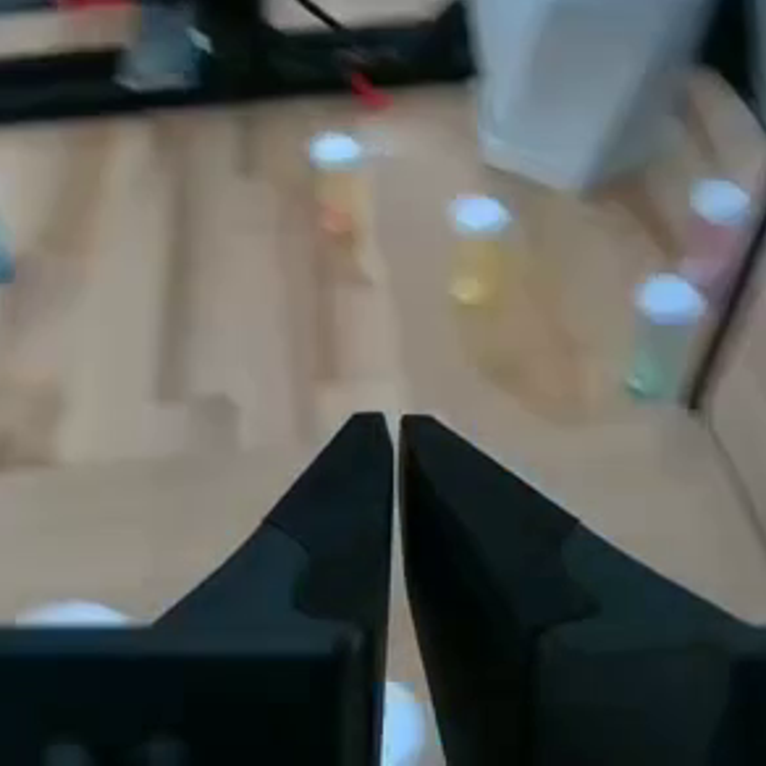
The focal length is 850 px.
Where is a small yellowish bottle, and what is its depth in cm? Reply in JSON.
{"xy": [481, 219], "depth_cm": 44.4}
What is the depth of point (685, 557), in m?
0.317
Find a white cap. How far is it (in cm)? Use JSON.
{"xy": [667, 297], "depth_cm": 39.2}
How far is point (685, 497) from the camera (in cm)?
33.5
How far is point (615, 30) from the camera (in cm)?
45.9
